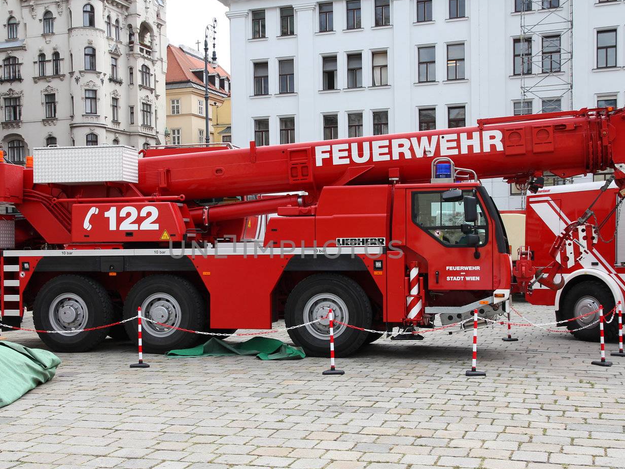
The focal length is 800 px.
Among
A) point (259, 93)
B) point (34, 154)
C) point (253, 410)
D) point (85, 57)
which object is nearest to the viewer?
point (253, 410)

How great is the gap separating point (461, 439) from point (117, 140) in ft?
198

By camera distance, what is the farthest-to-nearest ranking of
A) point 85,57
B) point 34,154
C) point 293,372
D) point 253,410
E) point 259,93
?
1. point 85,57
2. point 259,93
3. point 34,154
4. point 293,372
5. point 253,410

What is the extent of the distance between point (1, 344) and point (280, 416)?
391 centimetres

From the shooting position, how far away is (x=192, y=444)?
6.92 meters

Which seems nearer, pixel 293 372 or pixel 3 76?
pixel 293 372

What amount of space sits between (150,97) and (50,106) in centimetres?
906

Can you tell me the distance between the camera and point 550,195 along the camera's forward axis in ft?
51.8

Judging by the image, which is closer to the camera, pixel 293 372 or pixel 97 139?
pixel 293 372

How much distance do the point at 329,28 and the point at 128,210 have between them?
98.2 feet

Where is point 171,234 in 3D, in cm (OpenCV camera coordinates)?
(-227, 0, 1285)

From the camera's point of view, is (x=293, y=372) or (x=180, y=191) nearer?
(x=293, y=372)

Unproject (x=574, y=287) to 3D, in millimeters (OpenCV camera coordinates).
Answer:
(4846, 976, 15097)

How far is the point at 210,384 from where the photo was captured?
1000cm

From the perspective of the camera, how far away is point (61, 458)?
6.49 meters

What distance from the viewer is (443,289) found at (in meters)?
11.8

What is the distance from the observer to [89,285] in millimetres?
13194

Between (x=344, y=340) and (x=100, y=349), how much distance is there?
4454 millimetres

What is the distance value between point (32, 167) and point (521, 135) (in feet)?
26.5

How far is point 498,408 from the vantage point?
27.7 ft

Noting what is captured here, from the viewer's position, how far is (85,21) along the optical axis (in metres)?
61.4

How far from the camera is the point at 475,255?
38.5ft

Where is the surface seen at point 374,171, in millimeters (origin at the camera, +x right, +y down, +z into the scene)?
(975, -985, 12723)
